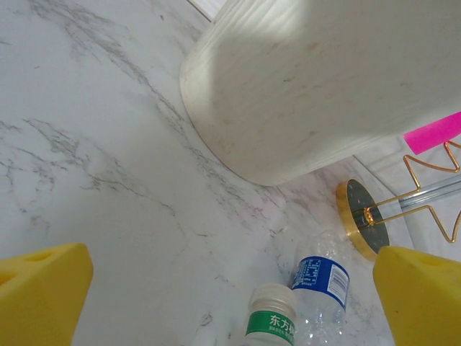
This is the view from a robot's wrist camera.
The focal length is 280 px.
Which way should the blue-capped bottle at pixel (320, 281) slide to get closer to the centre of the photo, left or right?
left
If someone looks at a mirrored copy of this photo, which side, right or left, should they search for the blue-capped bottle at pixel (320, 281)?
left
